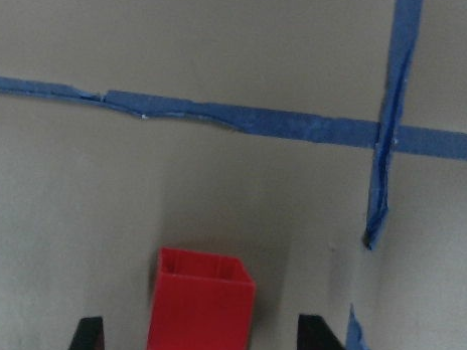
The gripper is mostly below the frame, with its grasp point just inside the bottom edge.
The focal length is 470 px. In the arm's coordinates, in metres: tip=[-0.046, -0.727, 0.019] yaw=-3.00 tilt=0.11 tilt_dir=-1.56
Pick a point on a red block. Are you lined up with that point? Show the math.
Red block: pixel (200, 332)
Where the gripper would land: (199, 338)
Gap right in the image: about 0.000 m
Gap up in the image: about 0.007 m
Image right, in the arm's axes = (cos(yaw), sin(yaw)) = (cos(-3.00), sin(-3.00)) = (-0.990, -0.141)
Image up, in the arm's axes = (-sin(yaw), cos(yaw)) = (0.141, -0.990)
Move = gap right * image right + gap up * image up = 0.000 * (-0.990, -0.141) + 0.007 * (0.141, -0.990) = (0.001, -0.007) m
New position = tip + move = (-0.046, -0.727) + (0.001, -0.007) = (-0.045, -0.734) m
Length of the move = sqrt(0.001^2 + (-0.007)^2) = 0.007 m
Lined up (within 0.02 m)? 0.007 < 0.02, so yes
